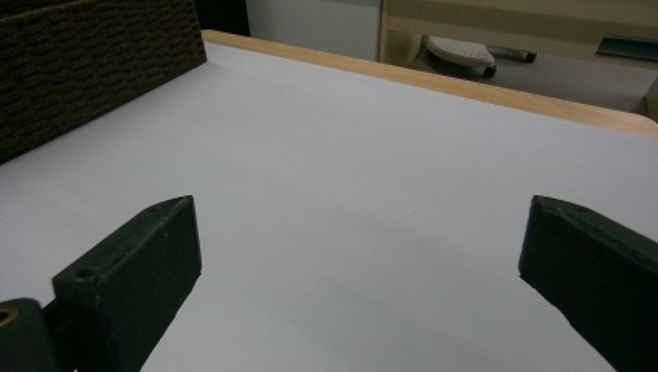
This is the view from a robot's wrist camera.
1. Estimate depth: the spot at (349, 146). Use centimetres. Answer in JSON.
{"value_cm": 35.6}
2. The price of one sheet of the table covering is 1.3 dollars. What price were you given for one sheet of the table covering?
One sheet of the table covering costs 1.3 dollars.
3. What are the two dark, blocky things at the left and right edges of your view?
They are the fingers of your gripper.
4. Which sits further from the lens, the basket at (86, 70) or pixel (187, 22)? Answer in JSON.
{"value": "pixel (187, 22)"}
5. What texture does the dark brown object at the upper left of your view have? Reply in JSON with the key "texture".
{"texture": "woven"}
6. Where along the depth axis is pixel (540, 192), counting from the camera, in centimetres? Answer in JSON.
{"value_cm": 29.8}
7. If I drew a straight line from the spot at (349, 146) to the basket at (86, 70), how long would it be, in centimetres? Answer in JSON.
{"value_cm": 31.7}
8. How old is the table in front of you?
Can't tell from the photo.
